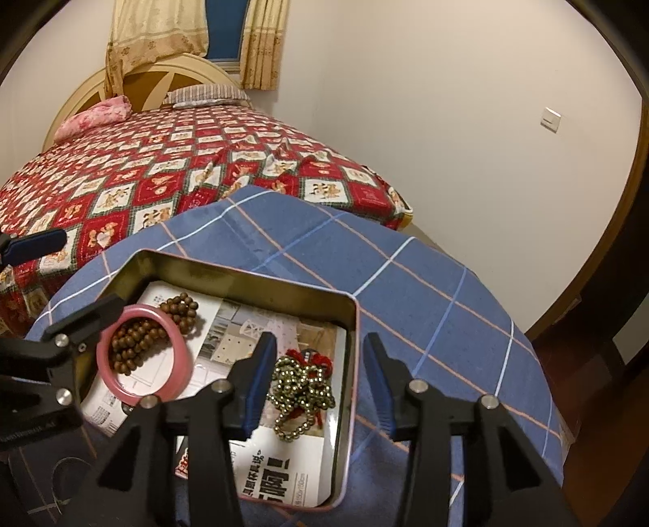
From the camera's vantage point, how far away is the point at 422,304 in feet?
0.833

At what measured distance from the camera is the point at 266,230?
0.941 feet

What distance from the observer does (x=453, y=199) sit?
1159mm

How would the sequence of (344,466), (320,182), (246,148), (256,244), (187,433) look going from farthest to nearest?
(246,148) → (320,182) → (256,244) → (344,466) → (187,433)

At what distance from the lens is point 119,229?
0.270 meters

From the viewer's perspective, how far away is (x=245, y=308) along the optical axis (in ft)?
0.706

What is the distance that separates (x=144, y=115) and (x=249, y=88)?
951 mm

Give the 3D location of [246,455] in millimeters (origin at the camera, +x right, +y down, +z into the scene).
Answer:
(-46, 116, 127)

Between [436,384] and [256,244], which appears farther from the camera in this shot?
[256,244]

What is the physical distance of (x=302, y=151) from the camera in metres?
0.578

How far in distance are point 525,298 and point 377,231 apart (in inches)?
43.46

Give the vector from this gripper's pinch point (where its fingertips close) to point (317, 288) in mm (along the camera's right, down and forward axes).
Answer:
(-1, -28, 57)

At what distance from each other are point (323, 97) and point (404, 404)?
2.468m

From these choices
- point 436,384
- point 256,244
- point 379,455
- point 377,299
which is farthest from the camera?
point 256,244

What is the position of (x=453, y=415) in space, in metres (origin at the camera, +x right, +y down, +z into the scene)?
(0.045, 0.045, 0.063)

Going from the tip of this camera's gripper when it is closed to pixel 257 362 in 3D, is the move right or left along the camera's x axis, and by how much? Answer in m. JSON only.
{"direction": "left", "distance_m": 0.024}

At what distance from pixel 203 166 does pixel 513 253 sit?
127.1 centimetres

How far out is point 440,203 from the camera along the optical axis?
4.084ft

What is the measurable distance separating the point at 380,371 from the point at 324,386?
0.268 feet

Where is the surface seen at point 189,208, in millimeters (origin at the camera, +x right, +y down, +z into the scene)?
(-188, -101, 324)

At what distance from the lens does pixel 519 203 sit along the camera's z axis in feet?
2.688

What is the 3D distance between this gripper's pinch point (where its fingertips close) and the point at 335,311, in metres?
0.074

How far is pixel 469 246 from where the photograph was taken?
1145 millimetres

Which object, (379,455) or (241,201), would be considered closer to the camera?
(379,455)

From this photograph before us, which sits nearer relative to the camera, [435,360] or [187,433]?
[187,433]

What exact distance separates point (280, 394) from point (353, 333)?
6.8 cm

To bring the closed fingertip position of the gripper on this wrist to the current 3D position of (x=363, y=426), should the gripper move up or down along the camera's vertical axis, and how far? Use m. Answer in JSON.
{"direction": "down", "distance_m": 0.073}
